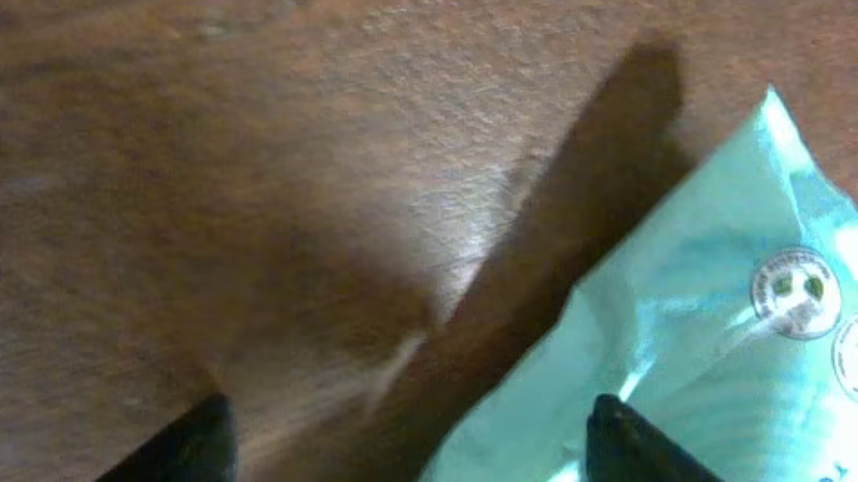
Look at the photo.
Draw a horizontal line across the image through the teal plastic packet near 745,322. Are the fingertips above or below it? below
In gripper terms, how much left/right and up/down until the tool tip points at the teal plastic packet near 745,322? 58 millimeters right; 13 millimeters up
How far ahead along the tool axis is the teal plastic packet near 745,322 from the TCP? 10 millimeters
